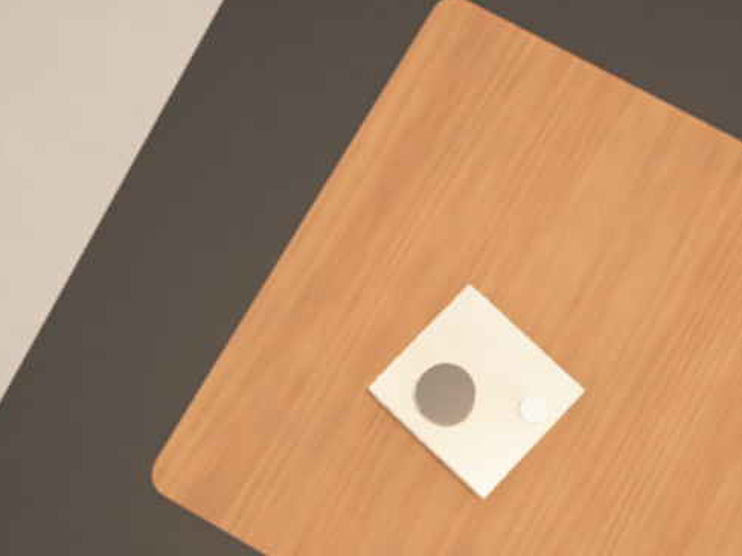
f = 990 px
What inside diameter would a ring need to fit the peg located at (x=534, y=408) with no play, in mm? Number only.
14
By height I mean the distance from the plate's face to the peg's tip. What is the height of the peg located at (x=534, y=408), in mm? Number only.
10
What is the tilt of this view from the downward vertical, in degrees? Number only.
16
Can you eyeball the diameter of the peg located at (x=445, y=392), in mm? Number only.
30
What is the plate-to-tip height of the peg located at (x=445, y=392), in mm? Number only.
22
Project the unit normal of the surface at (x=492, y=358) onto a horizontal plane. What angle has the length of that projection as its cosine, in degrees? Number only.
90
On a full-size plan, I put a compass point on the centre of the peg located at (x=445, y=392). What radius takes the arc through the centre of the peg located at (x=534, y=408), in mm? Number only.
45
